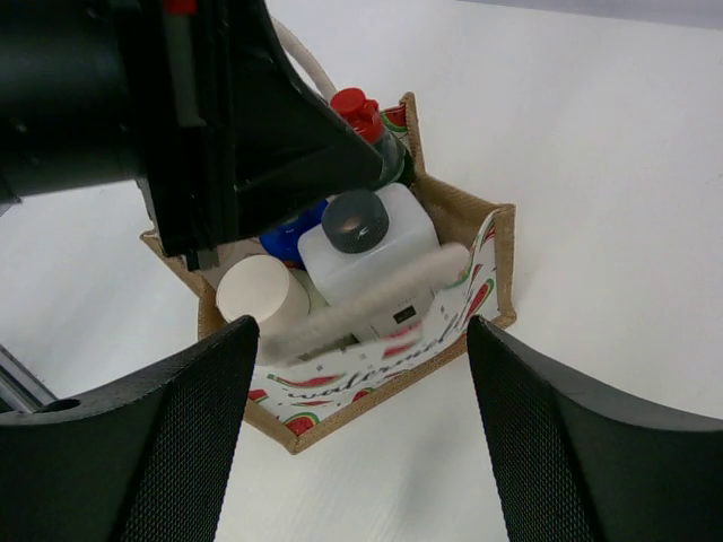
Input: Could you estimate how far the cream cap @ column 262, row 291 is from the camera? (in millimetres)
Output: The distance between the lens and the cream cap @ column 262, row 291 is 260 mm.
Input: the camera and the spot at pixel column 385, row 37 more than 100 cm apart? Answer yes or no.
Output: no
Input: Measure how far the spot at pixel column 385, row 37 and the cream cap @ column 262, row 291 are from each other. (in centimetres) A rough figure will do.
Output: Measured in 3D, the distance from the spot at pixel column 385, row 37 to the cream cap @ column 262, row 291 is 49 cm.
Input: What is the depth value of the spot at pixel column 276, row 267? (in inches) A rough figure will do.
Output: The spot at pixel column 276, row 267 has a depth from the camera of 10 in.
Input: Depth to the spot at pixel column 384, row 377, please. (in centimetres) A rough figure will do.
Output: The camera sees the spot at pixel column 384, row 377 at a depth of 33 cm.
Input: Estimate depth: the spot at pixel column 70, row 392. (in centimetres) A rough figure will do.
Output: The estimated depth of the spot at pixel column 70, row 392 from the camera is 44 cm.
